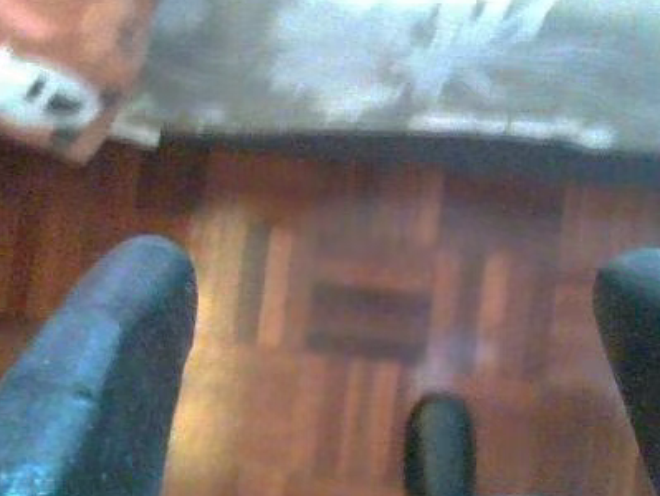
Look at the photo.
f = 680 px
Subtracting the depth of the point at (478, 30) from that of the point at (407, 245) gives 38.6 centimeters.
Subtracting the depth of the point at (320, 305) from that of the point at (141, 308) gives -62.1 centimeters.
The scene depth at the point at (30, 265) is 71.1 centimeters.
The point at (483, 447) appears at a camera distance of 68.6 centimeters.
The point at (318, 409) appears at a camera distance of 69.1 centimeters.
